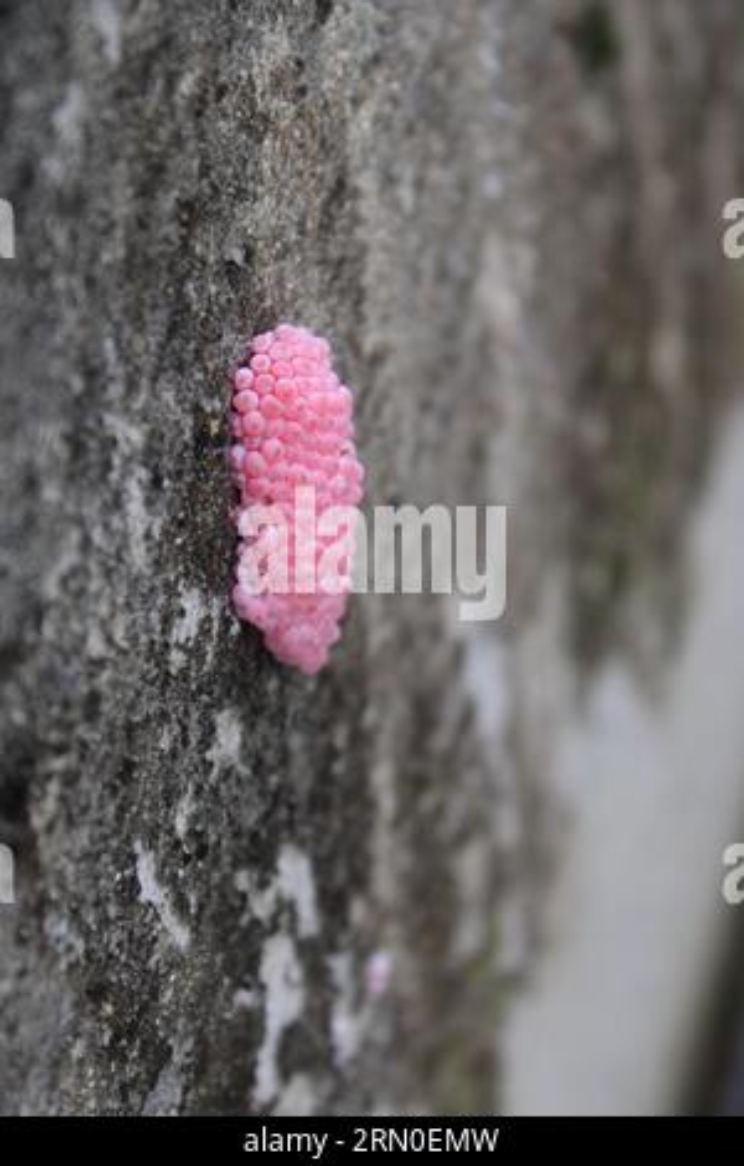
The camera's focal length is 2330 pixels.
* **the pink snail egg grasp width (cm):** 1.3
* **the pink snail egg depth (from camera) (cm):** 26.1
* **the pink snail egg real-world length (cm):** 3.9
